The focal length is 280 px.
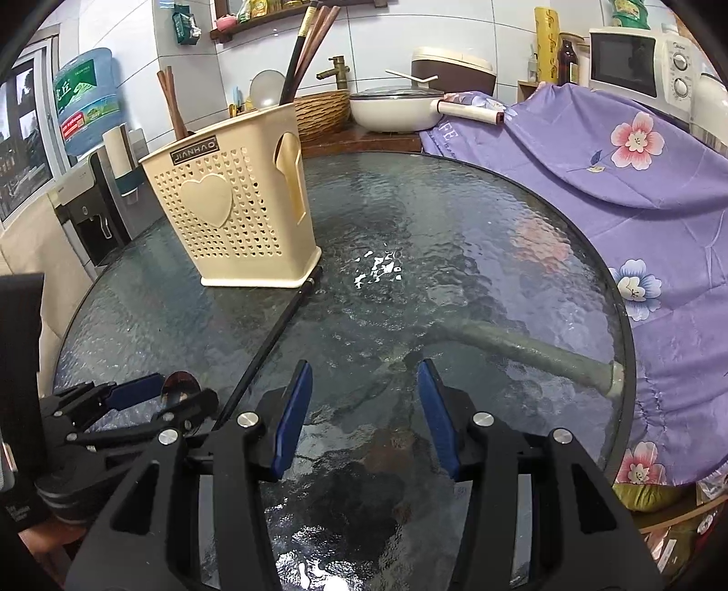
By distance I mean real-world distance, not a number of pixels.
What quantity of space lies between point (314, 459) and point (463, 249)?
0.237 metres

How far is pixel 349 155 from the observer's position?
58.3 centimetres

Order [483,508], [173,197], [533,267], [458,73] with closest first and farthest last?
1. [483,508]
2. [173,197]
3. [533,267]
4. [458,73]

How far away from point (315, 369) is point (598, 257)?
326mm

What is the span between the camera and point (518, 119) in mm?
557

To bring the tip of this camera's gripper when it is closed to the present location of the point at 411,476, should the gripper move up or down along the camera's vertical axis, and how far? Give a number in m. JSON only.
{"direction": "down", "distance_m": 0.066}

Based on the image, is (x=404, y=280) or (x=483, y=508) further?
(x=404, y=280)

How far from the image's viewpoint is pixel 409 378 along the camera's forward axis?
0.179 meters

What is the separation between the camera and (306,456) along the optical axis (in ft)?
0.476

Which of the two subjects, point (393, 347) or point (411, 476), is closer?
point (411, 476)

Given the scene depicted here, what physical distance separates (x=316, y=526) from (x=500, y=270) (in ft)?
0.837

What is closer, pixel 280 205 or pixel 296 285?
pixel 280 205

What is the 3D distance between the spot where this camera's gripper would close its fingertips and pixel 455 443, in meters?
0.065

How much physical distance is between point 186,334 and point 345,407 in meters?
0.171

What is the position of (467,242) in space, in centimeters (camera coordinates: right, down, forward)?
(11.2, -5.5, 28.3)

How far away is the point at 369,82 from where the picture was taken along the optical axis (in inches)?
35.76

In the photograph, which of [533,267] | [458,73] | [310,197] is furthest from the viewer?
[458,73]

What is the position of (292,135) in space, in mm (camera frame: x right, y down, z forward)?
(-57, -128, 195)

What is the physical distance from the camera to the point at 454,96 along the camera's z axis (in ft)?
2.110

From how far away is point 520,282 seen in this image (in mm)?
232

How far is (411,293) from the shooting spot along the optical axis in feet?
0.778

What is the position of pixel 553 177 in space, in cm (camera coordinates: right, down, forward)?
(43.6, -26.6, 49.3)

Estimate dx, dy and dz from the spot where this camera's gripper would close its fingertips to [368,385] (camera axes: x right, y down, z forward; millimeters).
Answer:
(2, 24, 49)

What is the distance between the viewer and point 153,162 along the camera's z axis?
0.565 feet

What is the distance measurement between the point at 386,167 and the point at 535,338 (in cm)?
41.3

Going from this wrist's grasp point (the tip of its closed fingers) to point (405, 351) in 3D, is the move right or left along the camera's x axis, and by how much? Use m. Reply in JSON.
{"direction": "right", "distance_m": 0.029}

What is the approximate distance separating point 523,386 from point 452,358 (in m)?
0.055
